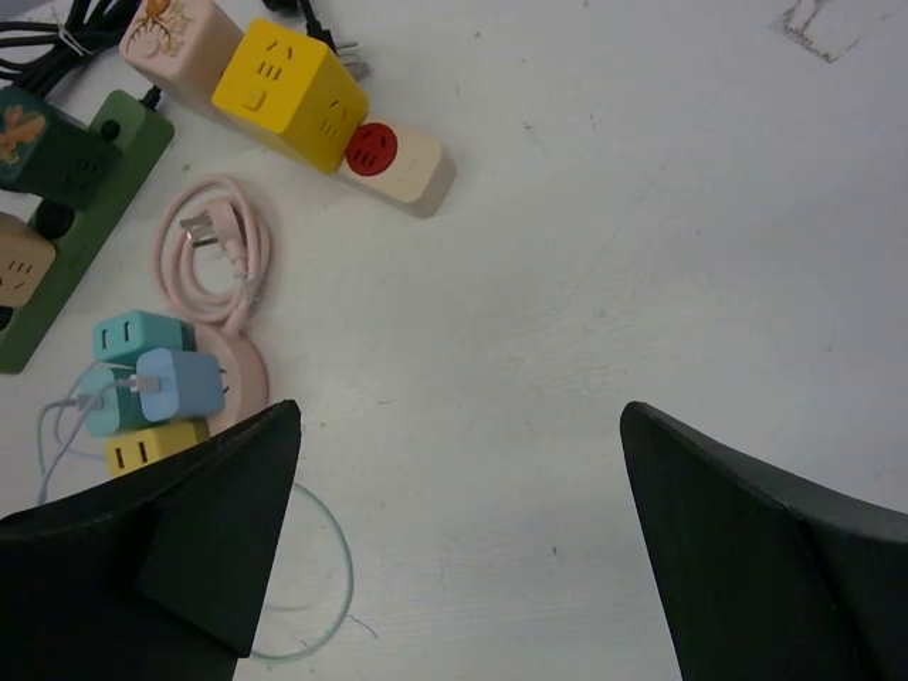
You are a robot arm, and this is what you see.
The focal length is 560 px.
Bucketing x into two bins where bin 0 is the left half, which does the yellow plug at <288, 91> fall in, column 1 or column 0? column 0
Would you need to add to the yellow plug at <288, 91>'s x-coordinate to reach the centre's x? yes
